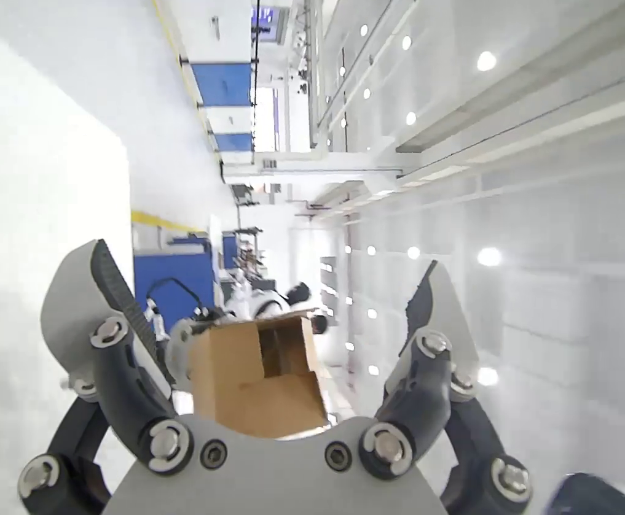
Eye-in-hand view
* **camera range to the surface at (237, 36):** 3.4 metres
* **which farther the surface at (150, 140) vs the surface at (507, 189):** the surface at (507, 189)
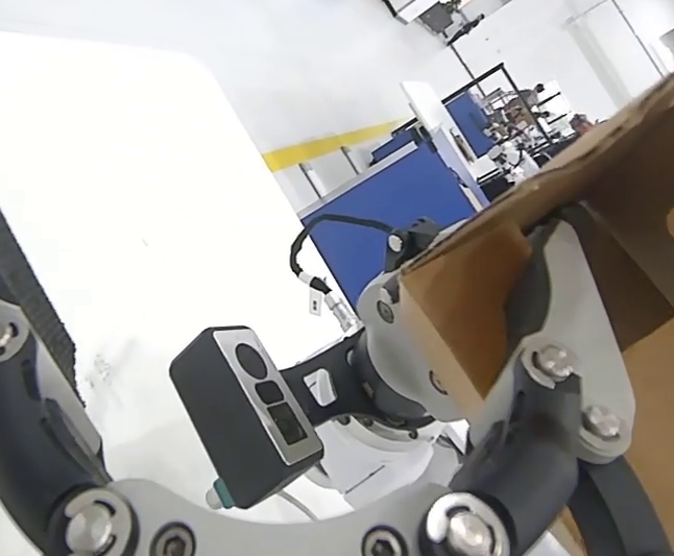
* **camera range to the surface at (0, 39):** 0.4 metres
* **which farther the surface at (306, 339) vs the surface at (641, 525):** the surface at (306, 339)
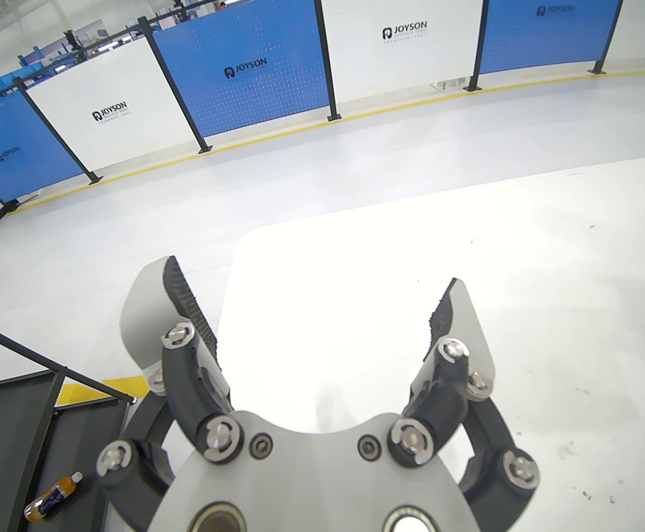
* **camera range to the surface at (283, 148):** 2.4 metres
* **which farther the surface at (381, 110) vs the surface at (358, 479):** the surface at (381, 110)
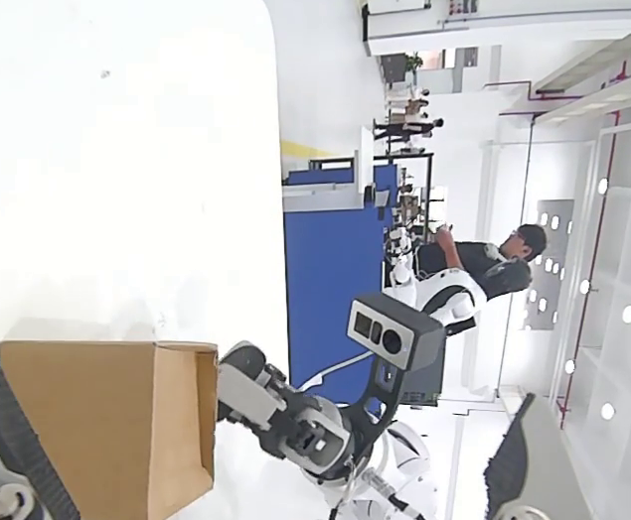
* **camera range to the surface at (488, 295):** 2.7 metres
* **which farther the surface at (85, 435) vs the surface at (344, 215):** the surface at (344, 215)
